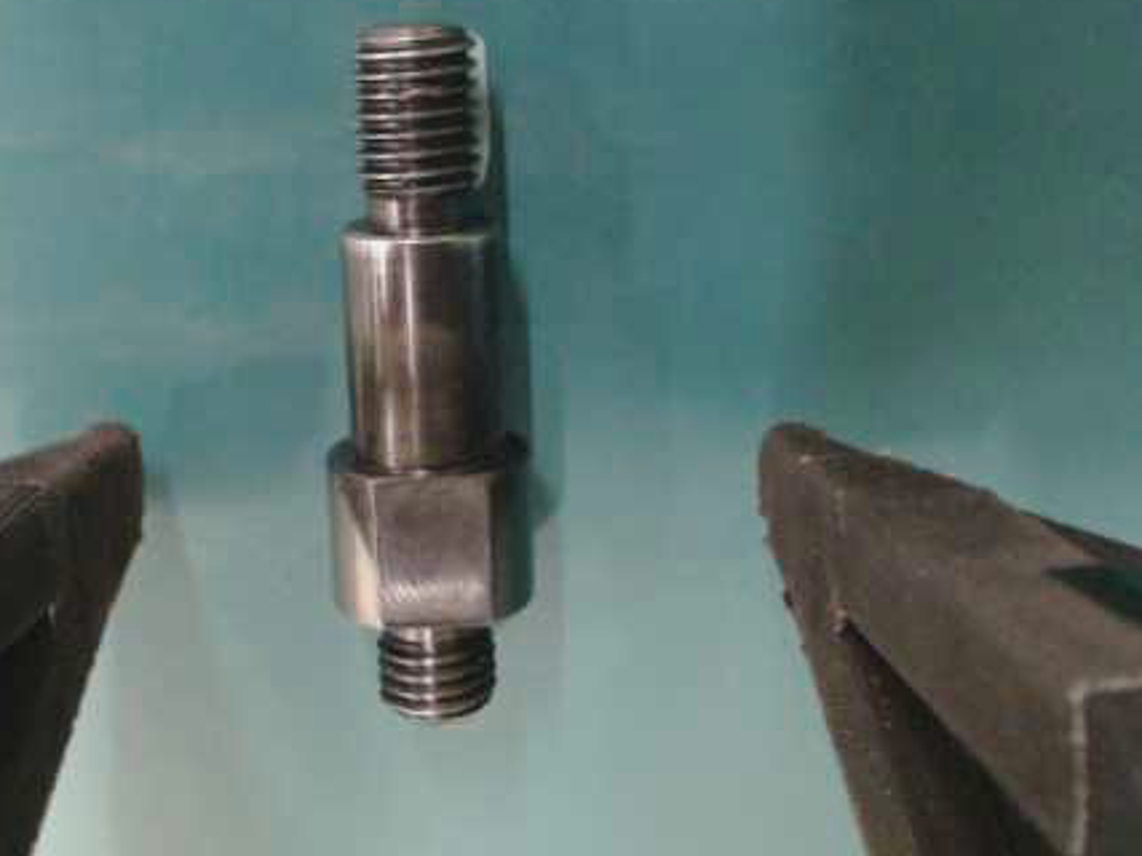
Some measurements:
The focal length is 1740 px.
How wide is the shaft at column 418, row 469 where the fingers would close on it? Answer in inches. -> ~0.6 inches.
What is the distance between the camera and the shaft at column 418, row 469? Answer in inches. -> ~6.2 inches.
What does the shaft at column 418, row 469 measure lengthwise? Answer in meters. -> ~0.064 meters.
